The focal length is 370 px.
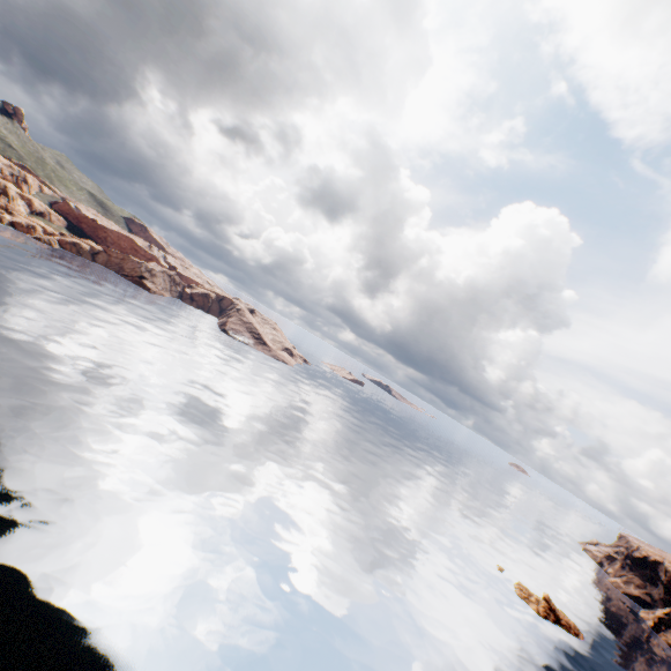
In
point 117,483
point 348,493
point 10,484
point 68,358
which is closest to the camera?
point 10,484

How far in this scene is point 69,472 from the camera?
29.8 m

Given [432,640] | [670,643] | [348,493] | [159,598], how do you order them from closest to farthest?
[159,598] < [432,640] < [348,493] < [670,643]

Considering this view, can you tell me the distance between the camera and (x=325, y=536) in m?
41.1

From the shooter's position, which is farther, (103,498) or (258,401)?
(258,401)

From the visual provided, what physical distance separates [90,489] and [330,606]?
71.8ft

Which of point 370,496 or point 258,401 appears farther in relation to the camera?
point 258,401

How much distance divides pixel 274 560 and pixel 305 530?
7.75 m

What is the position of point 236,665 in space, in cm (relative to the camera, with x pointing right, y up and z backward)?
(-595, -2005, -2217)

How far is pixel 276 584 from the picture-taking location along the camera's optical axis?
30.2m

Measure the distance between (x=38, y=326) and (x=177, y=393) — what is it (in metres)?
20.4

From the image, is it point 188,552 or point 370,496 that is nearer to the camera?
point 188,552

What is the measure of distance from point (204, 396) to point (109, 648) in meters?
43.9

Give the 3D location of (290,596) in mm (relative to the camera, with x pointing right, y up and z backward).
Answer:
(-3596, -21357, -29817)

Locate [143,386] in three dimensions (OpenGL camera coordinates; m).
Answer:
(-26.89, -7.37, -52.77)

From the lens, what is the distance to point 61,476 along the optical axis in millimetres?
29025

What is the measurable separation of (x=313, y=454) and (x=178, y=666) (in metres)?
44.0

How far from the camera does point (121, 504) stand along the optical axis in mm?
29609

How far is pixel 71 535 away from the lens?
2469cm

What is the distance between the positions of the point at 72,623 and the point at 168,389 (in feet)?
127

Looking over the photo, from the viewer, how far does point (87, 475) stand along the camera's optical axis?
3057 centimetres

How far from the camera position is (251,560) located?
3130 centimetres

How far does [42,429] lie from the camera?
33.0 meters
